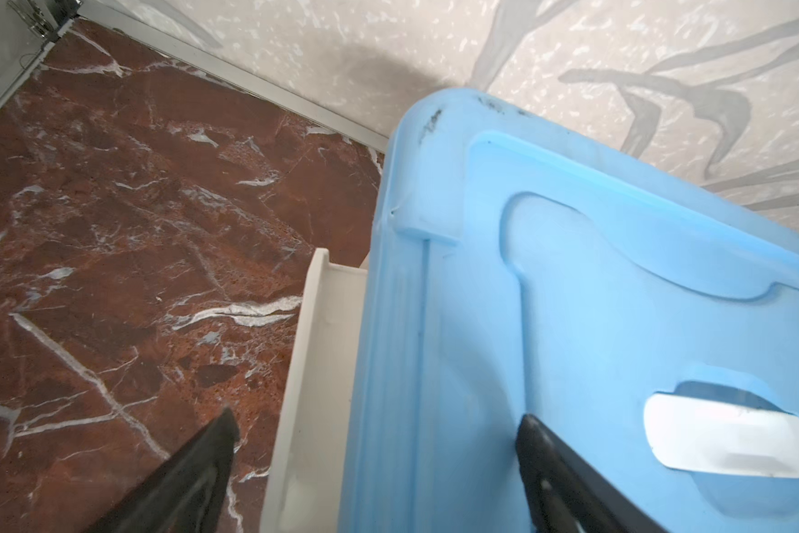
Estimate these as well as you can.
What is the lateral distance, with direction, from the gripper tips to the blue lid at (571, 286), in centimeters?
Right 8.0 cm
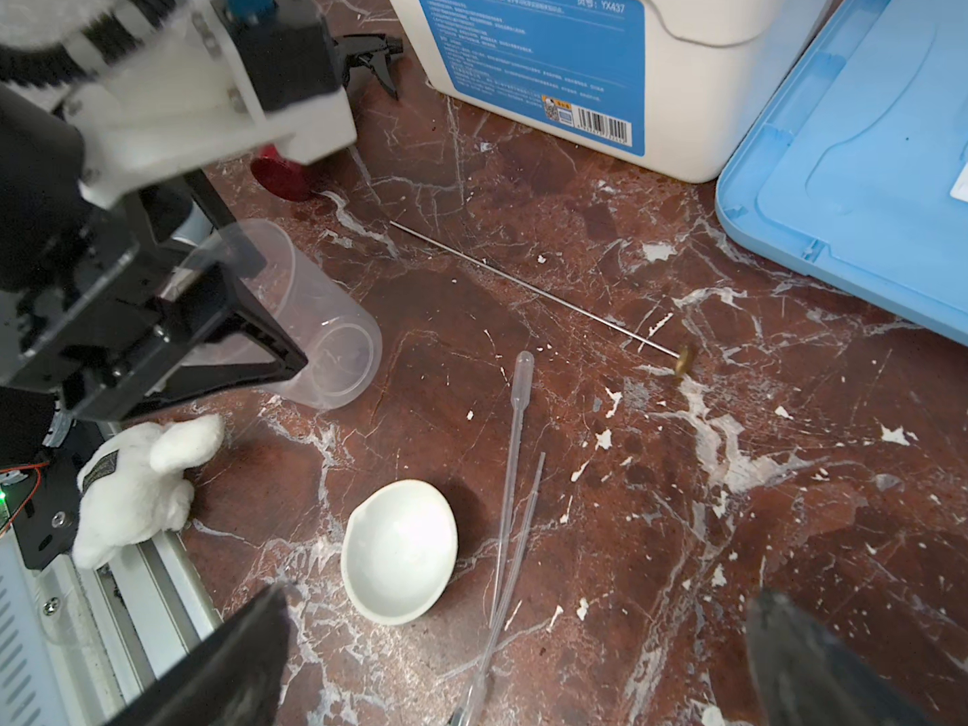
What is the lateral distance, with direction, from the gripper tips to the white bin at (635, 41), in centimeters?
Right 7.1 cm
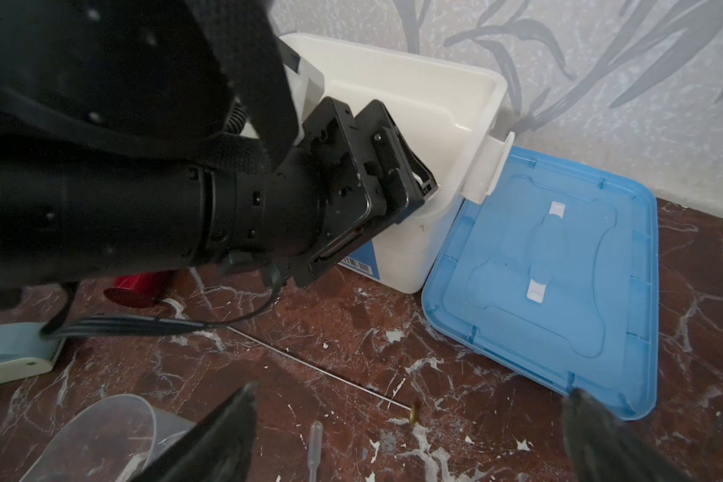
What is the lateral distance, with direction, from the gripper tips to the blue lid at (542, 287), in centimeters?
Right 17.2 cm
